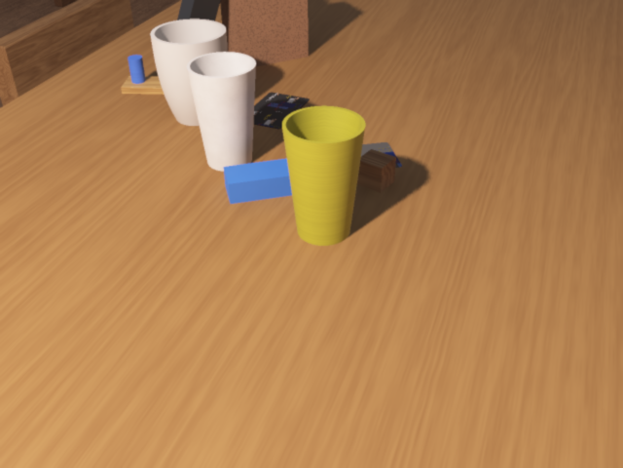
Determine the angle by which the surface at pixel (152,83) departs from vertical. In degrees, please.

Around 88 deg.

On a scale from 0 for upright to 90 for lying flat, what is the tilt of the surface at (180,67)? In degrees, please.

Around 2 deg.

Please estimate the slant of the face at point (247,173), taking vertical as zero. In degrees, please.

Around 90 deg.

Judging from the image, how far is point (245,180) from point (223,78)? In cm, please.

Around 9.5 cm.

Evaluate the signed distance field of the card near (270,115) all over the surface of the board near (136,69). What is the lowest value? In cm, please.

Around 10.7 cm.

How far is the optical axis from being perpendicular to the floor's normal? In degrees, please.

Around 35 deg.

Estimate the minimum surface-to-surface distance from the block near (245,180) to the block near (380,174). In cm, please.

Around 6.2 cm.

